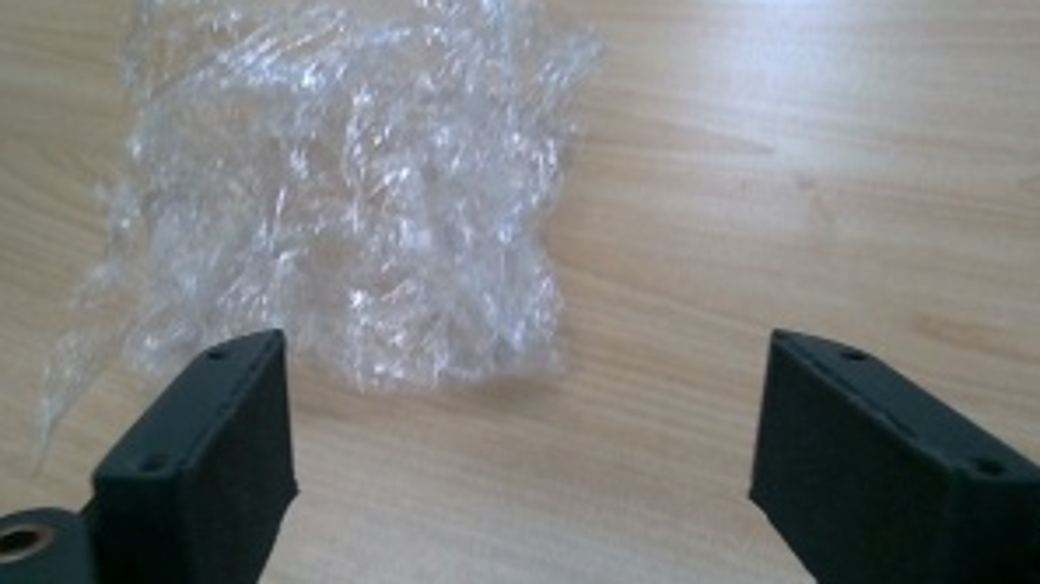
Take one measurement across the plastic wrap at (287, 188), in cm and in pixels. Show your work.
Physical size ≈ 12.7 cm
Opposite edges: (103, 197), (558, 177)
Apparent size = sqrt((558 - 103)^2 + (197 - 177)^2) = 455 px
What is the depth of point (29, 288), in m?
0.20
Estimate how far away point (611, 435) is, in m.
0.16
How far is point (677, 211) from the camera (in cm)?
20.0
